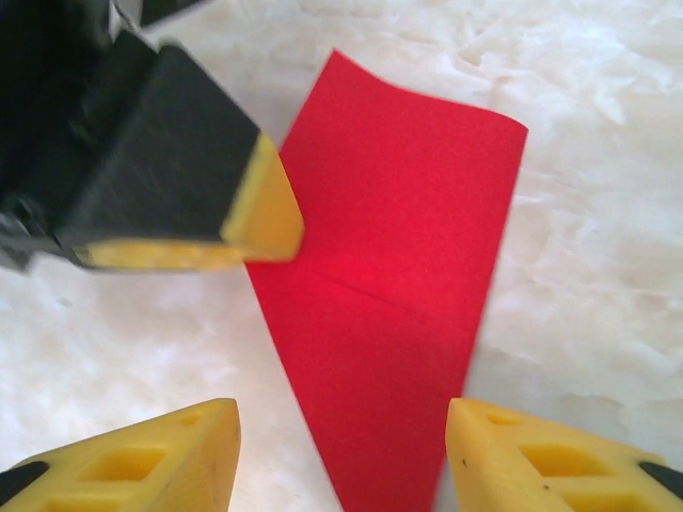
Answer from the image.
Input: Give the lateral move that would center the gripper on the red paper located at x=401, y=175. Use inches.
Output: right: 1.1
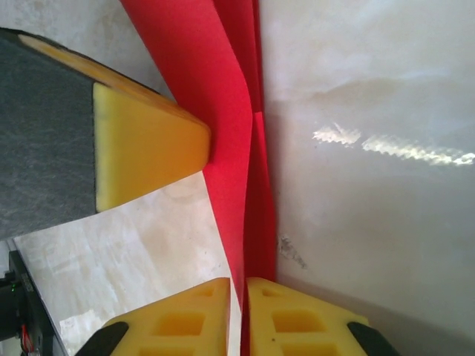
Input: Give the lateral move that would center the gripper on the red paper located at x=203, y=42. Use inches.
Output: left: 0.5
